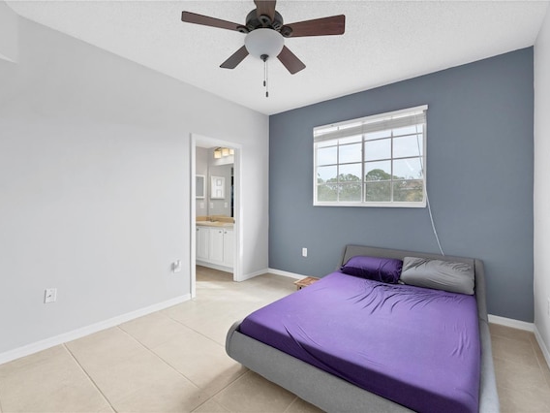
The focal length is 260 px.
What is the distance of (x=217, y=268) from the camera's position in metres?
4.91

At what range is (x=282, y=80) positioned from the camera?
326cm

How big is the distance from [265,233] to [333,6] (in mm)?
3381

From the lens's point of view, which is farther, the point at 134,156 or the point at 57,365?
the point at 134,156

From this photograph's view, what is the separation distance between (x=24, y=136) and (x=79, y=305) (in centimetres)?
158

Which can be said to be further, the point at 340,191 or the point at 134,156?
the point at 340,191

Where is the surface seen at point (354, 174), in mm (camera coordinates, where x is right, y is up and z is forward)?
(1143, 451, 3744)

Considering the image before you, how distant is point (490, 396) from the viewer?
1.35 metres

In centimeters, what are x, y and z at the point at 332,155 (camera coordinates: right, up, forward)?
(87, 77, 397)

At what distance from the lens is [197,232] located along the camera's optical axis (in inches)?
204

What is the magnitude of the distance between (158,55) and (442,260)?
12.4 feet

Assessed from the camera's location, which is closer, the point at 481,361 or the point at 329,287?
the point at 481,361

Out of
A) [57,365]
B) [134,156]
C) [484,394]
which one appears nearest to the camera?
[484,394]

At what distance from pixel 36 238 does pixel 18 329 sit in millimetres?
745

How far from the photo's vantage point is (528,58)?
8.38ft

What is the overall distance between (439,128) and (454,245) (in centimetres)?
136

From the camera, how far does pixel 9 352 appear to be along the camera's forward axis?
2.10 m

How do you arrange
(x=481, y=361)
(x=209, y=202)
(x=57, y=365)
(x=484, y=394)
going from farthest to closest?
(x=209, y=202), (x=57, y=365), (x=481, y=361), (x=484, y=394)

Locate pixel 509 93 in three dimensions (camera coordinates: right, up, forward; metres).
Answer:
(2.37, 1.14, 2.64)

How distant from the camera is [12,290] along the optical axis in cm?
212

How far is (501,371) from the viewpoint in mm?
1960

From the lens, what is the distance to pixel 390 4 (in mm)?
2002

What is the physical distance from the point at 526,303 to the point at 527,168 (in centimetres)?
134
